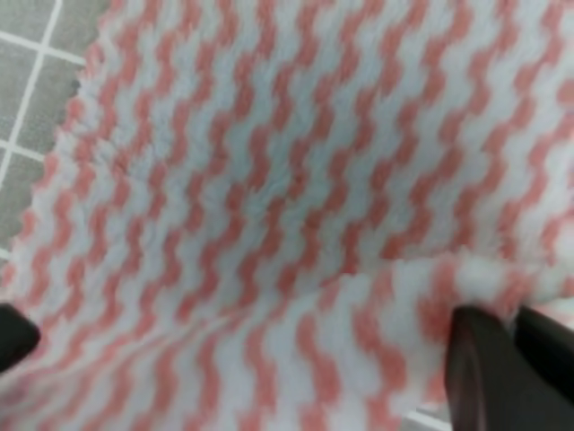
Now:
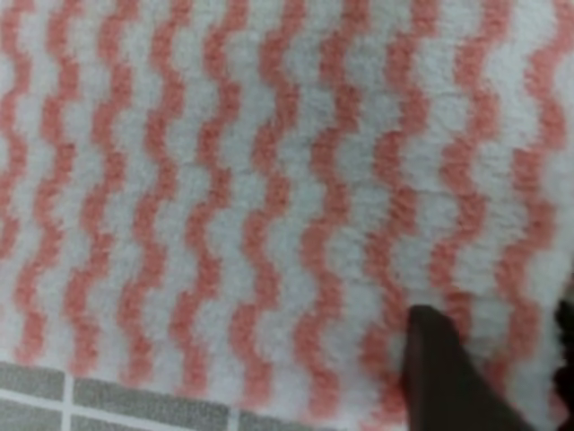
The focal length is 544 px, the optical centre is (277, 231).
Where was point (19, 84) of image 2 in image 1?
out of view
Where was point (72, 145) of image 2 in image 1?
[273, 41]
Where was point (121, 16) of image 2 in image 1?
out of view
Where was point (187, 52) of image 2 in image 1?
out of view
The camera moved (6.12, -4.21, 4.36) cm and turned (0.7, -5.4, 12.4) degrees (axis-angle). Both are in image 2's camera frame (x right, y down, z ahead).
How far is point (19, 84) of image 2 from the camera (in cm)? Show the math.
Match in image 1: out of view, so can't triangulate
Depth by eye ≈ 15.8 cm
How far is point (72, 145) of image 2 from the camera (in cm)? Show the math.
Match in image 1: (273, 41)
Lens distortion: small
Corrected for the turn = (273, 41) rotated by (-0.7, 5.4, -12.4) degrees = (284, 48)
Parallax in x = 284 - 72 = 212 px
Pixels from centre = 284 - 277 = 7 px
Depth = (focal length * move right - pixels from centre * move ahead) / parallax = (544 * 6.12 - 7 * 4.36) / 212 = (3329.28 - 30.52) / 212 = 3298.76 / 212 = 15.6 cm
